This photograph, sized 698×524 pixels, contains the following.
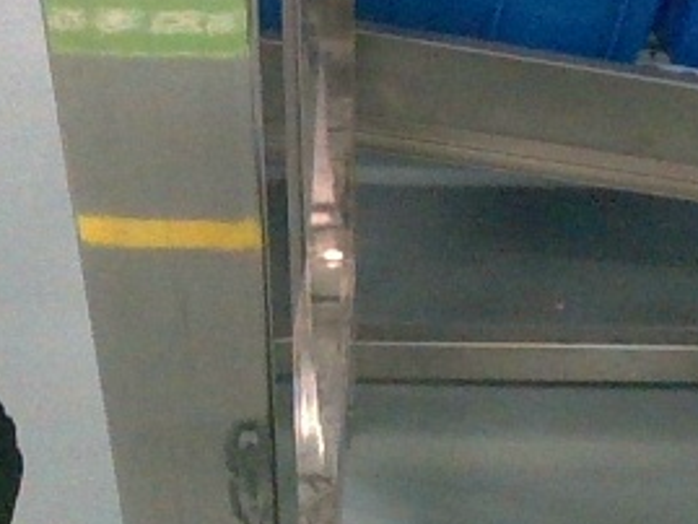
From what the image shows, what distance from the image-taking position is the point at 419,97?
848 mm

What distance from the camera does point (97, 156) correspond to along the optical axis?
0.189 meters

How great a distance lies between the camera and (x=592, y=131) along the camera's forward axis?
33.90 inches

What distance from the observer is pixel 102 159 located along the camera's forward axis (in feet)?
0.622
